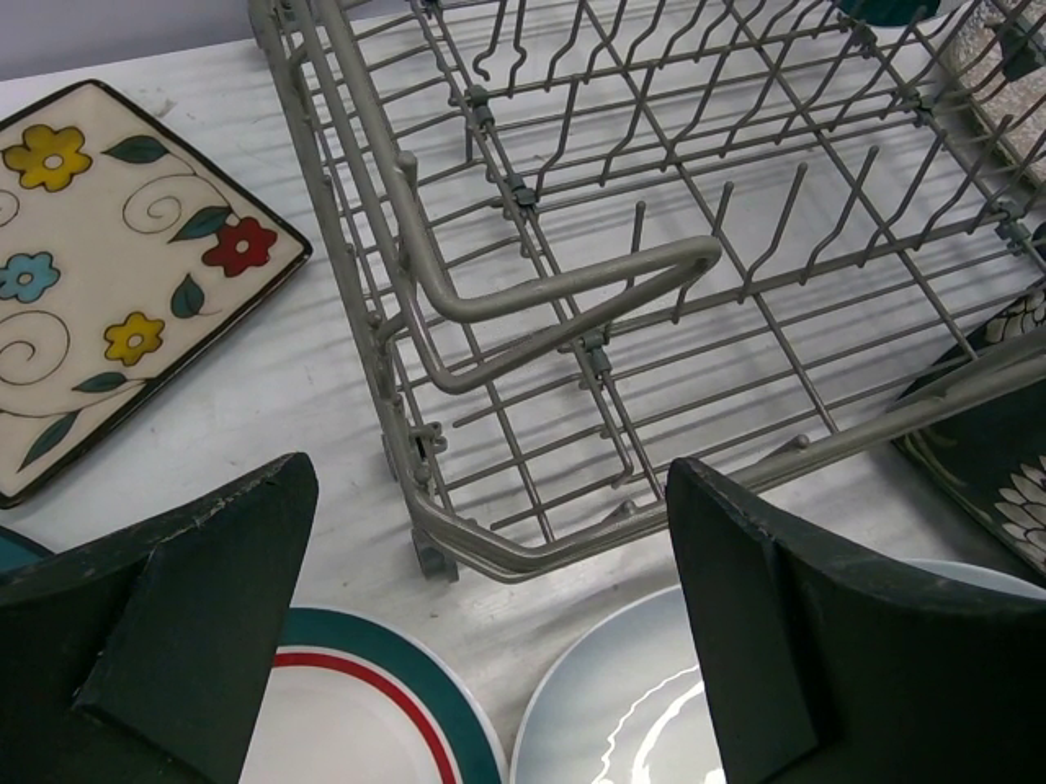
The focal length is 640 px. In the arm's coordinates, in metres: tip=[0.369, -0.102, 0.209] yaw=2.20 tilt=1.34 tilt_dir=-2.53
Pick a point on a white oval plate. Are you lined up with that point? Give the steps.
White oval plate: at (620, 719)
Where the gripper would land, going straight down: (474, 532)
Error right in the image ~ 0.076 m
Error up in the image ~ -0.054 m
Image right, in the arm's axes = (cos(yaw), sin(yaw)) = (cos(2.20), sin(2.20)) = (-0.589, 0.808)
Image up, in the arm's axes = (-sin(yaw), cos(yaw)) = (-0.808, -0.589)
Move = error right * image right + error up * image up = 0.076 * (-0.589, 0.808) + (-0.054) * (-0.808, -0.589) = (-0.001, 0.093) m
Target = tip + move = (0.369, -0.102) + (-0.001, 0.093) = (0.368, -0.009) m
Length of the move = sqrt((-0.001)**2 + 0.093**2) = 0.093 m
Lined up (within 0.02 m)? 0.093 >= 0.02, so no
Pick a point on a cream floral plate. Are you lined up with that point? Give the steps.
Cream floral plate: at (100, 280)
Where the gripper would land, going straight down: (474, 532)
Error right in the image ~ -0.216 m
Error up in the image ~ 0.171 m
Image right, in the arm's axes = (cos(yaw), sin(yaw)) = (cos(2.20), sin(2.20)) = (-0.589, 0.808)
Image up, in the arm's axes = (-sin(yaw), cos(yaw)) = (-0.808, -0.589)
Move = error right * image right + error up * image up = -0.216 * (-0.589, 0.808) + 0.171 * (-0.808, -0.589) = (-0.011, -0.275) m
Target = tip + move = (0.369, -0.102) + (-0.011, -0.275) = (0.358, -0.377) m
Length of the move = sqrt((-0.011)**2 + (-0.275)**2) = 0.275 m
Lined up (within 0.02 m)? 0.275 >= 0.02, so no
